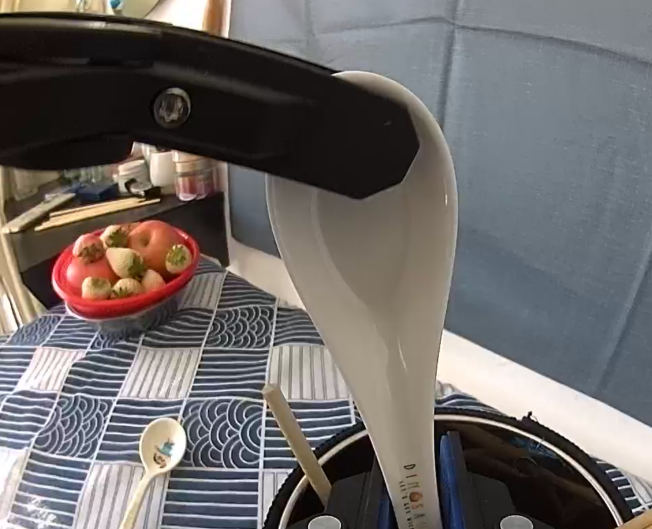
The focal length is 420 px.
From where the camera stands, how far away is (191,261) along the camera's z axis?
1.469 ft

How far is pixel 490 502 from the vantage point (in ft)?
0.245

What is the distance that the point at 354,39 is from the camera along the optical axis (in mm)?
404

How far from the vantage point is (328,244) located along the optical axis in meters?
0.080

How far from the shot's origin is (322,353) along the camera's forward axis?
403 millimetres

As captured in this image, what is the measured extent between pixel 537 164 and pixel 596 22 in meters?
0.134

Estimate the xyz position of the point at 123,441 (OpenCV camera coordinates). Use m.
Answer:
(-0.177, 0.136, 0.301)

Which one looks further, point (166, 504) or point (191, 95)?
point (166, 504)

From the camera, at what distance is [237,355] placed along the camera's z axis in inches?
15.85

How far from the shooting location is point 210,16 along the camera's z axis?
0.552m

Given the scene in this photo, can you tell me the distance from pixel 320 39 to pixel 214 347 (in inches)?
13.98

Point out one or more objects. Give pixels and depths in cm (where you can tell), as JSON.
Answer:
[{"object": "dark round container", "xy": [590, 475], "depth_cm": 9.7}, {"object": "grey-blue padded panel", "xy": [617, 127], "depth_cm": 24.9}, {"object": "blue patterned tablecloth", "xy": [36, 502]}, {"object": "large white ceramic spoon", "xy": [374, 270], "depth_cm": 7.9}, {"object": "small yellow-handled spoon", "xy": [152, 468], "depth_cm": 27.5}]

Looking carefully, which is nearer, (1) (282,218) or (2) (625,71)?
(1) (282,218)

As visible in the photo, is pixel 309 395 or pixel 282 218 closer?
pixel 282 218

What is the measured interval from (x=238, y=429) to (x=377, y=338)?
276mm

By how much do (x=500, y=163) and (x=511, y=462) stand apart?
0.279 m

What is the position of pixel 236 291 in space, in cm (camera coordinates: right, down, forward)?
(-11.1, 3.1, 51.5)

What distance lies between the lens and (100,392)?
13.91 inches
